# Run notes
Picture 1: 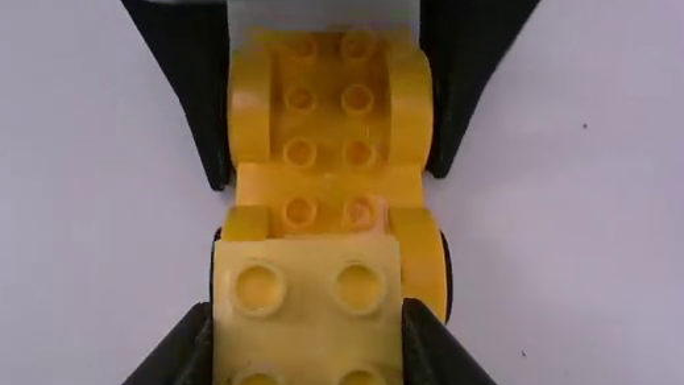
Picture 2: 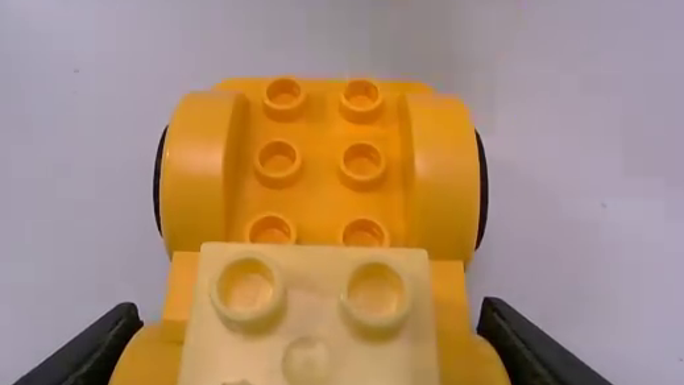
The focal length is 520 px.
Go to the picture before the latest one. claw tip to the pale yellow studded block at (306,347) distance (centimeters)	0.7
